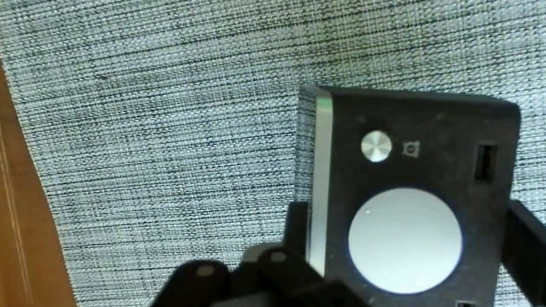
### Work out how far the clock at (416,121) is from the camera's viewpoint. No need to be exact.
14 cm.

### What's the z-distance of point (42,238) from the camera? No need to be exact.
34 cm.

### Please tell me the depth of point (99,238) as seen from the camera. No need to be exact.
32 cm.

